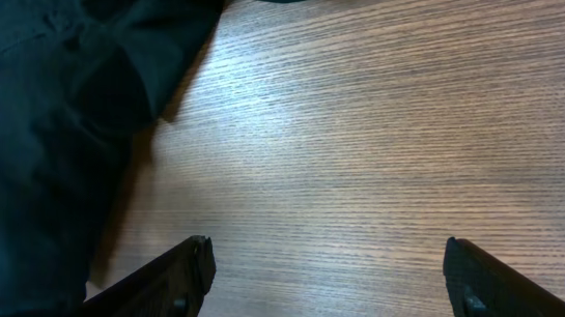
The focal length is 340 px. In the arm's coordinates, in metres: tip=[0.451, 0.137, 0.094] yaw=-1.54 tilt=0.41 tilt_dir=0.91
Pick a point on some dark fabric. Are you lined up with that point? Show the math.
Dark fabric: at (111, 6)
Where the gripper would land: (386, 161)
Offset right in the picture ≈ -0.184 m
Offset up in the picture ≈ 0.092 m
Picture right, in the arm's axes = (cos(yaw), sin(yaw)) = (cos(-1.54), sin(-1.54)) = (0.031, -1.000)
Picture up, in the arm's axes = (-sin(yaw), cos(yaw)) = (1.000, 0.031)
Move = offset right × picture right + offset up × picture up = -0.184 × (0.031, -1.000) + 0.092 × (1.000, 0.031) = (0.086, 0.187) m
Goal = tip + move = (0.451, 0.137) + (0.086, 0.187) = (0.537, 0.324) m
Distance to move = √(0.086² + 0.187²) = 0.206 m
Lined up (within 0.02 m)? 0.206 ≥ 0.02, so no
